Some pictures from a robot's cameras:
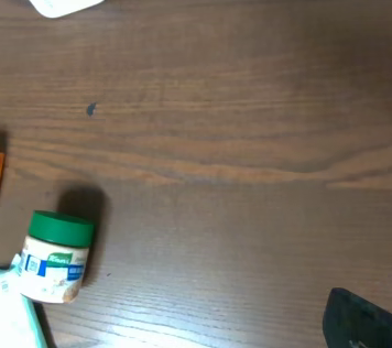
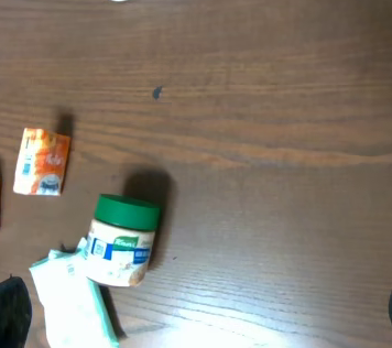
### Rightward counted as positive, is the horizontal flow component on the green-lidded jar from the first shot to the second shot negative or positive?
positive

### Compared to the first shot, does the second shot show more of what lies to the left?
yes

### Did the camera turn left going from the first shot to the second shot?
yes

